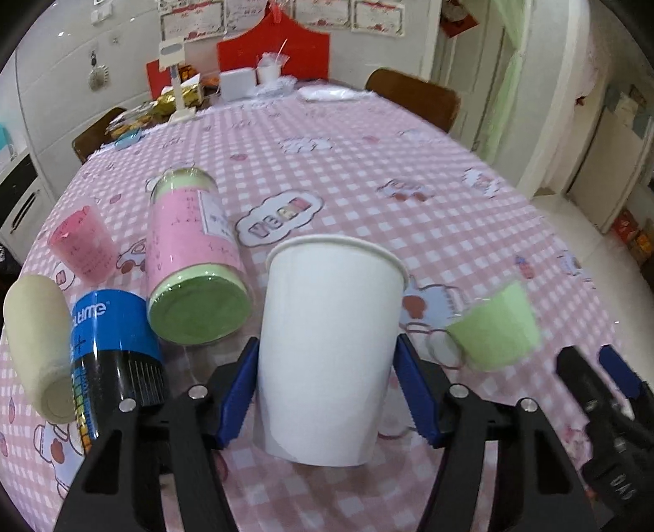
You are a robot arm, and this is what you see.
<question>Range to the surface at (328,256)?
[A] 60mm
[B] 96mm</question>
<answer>B</answer>
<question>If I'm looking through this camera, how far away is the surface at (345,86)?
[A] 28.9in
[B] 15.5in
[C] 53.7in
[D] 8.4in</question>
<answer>A</answer>
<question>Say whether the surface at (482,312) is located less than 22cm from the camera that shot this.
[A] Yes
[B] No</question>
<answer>A</answer>
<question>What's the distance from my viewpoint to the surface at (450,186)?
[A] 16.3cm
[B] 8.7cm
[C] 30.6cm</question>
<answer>C</answer>
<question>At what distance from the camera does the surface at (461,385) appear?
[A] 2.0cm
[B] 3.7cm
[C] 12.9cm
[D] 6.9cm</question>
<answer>D</answer>
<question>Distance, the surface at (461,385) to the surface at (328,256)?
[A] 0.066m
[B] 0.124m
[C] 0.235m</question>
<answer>A</answer>
